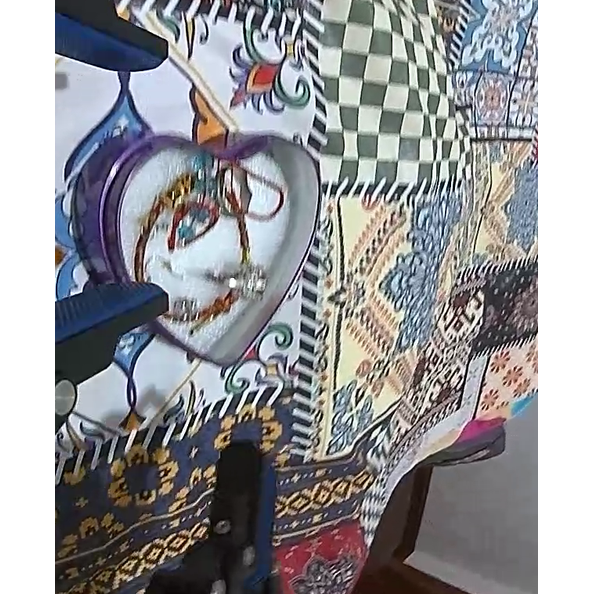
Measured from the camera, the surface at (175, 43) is 169 mm away.
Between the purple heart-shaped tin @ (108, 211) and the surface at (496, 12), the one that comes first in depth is the purple heart-shaped tin @ (108, 211).
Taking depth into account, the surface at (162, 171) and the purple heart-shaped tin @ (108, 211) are 26 mm apart.
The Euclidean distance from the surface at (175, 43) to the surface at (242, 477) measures 169 mm.
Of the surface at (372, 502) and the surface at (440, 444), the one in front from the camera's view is the surface at (372, 502).
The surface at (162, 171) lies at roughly 161 mm from the camera.
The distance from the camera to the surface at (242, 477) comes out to 164 mm.
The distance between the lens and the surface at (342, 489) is 336 mm.
